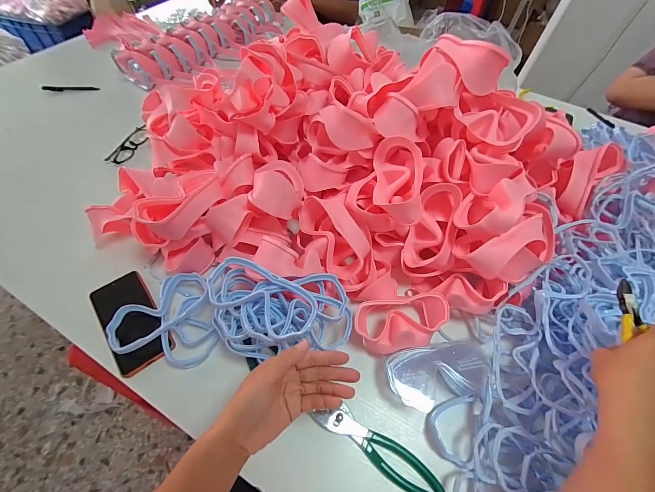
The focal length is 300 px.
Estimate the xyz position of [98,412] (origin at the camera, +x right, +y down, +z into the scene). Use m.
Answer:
(-0.831, 0.602, 1.072)

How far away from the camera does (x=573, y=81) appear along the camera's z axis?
56.96 inches

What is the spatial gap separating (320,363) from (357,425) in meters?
0.141

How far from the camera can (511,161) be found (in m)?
0.470

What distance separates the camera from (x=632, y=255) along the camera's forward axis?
51.1 cm

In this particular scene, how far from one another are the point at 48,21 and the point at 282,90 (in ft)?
8.145

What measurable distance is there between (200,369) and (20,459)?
1.002 m

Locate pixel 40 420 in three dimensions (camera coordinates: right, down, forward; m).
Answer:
(-1.028, 0.622, 1.058)

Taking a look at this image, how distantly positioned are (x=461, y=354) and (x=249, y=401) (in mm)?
302

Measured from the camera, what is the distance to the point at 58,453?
1.014m

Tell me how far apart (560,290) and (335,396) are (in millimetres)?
388

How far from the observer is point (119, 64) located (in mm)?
829

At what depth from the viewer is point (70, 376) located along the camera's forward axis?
1.117 m

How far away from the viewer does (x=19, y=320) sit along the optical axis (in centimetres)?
127.0

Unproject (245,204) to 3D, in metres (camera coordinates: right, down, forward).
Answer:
(-0.128, -0.065, 0.466)

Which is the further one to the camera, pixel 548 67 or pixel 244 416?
pixel 548 67

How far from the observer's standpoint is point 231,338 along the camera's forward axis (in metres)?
0.402

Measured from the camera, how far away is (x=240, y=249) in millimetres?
494

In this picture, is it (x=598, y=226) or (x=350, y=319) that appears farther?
(x=598, y=226)

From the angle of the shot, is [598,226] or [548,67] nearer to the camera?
[598,226]

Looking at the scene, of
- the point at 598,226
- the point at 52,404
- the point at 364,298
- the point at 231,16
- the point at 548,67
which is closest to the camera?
the point at 364,298

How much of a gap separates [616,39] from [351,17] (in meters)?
1.166

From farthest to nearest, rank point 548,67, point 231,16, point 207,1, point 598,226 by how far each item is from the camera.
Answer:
point 548,67, point 207,1, point 231,16, point 598,226
